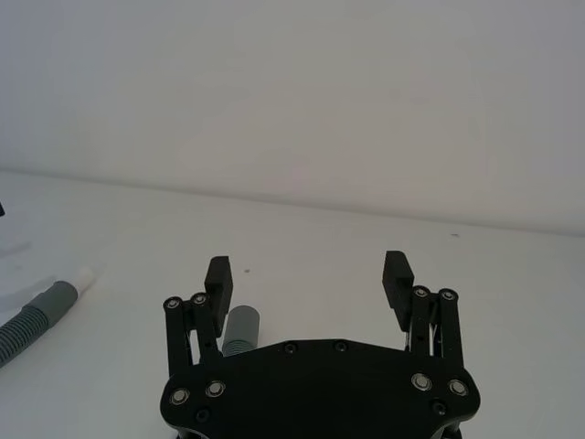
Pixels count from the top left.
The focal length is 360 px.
In this photo, of the surface at (413, 46) and the surface at (17, 315), the more distant one is the surface at (413, 46).
The Euclidean distance from the surface at (392, 237) to the surface at (17, 315) measures 38.0 cm.
From the viewpoint of this photo, the surface at (194, 90) is 44.8 cm away.
The surface at (74, 394) appears at a camera distance of 26.5 cm.
Taking depth into account, the surface at (261, 330) and the surface at (74, 394) are 14.9 cm apart.
Ranking the surface at (261, 330) and the surface at (105, 106) by depth, the farther comes out as the surface at (105, 106).
The distance from the camera to the surface at (392, 237) comes out to 43.8 cm.
